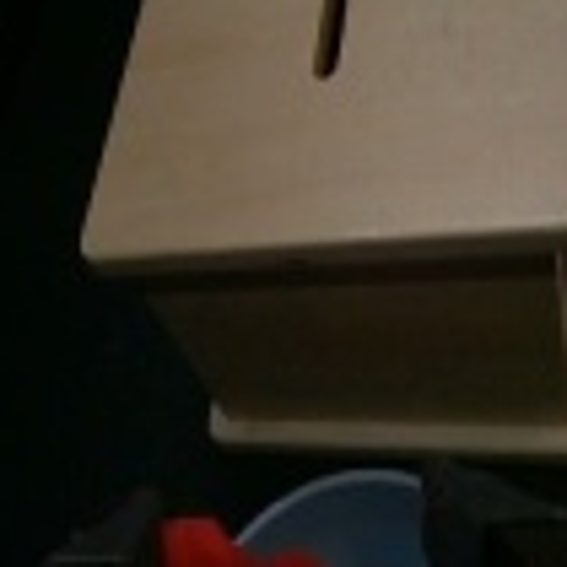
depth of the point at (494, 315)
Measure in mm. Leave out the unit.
249

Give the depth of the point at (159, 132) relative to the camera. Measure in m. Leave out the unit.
0.278

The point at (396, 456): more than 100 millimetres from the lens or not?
yes

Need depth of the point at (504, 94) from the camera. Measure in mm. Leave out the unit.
237

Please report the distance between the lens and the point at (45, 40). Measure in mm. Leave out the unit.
503

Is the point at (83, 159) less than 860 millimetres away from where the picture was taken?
yes

